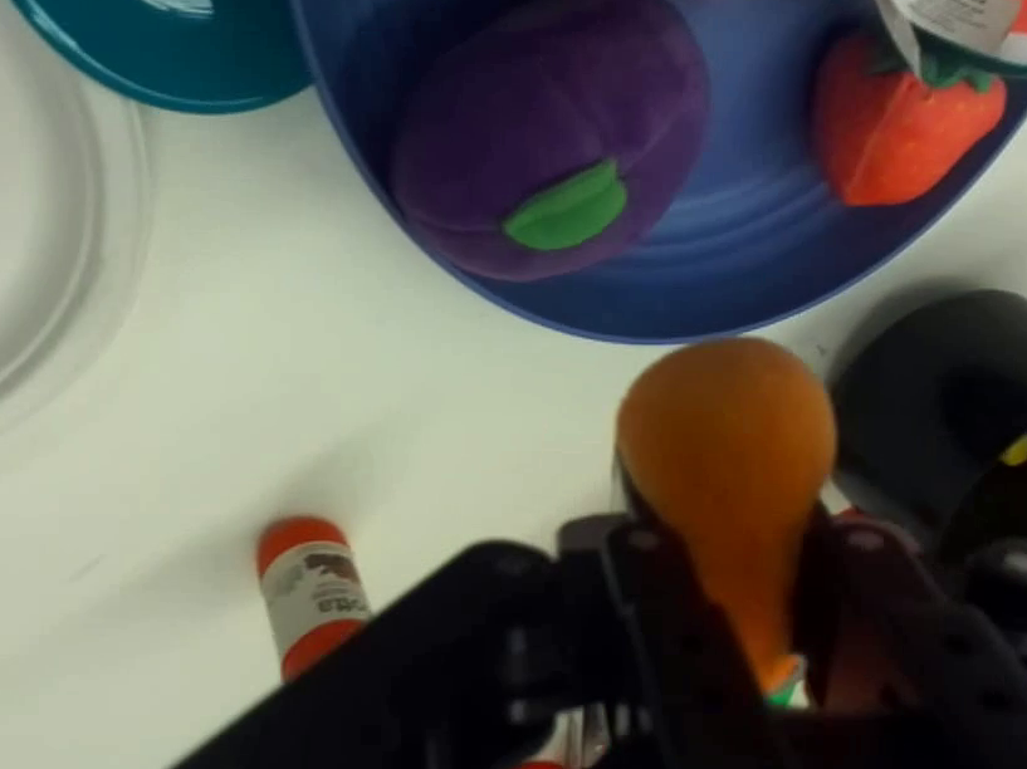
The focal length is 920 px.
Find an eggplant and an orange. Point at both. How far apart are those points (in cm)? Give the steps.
Eggplant: pixel (553, 118), depth ~ 21.2 cm
Orange: pixel (728, 421), depth ~ 14.0 cm
Offset in the image plane ~ 7.1 cm
Depth offset = 21.2 - 14.0 = 7.2 cm
Distance = sqrt(offset in the image plane**2 + depth offset**2) = sqrt(7.1**2 + 7.2**2) = 10.1 cm
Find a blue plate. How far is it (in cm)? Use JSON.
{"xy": [684, 302], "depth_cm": 31.2}
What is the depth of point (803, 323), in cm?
36.0
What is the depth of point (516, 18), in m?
0.225
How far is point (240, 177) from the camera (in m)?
0.260
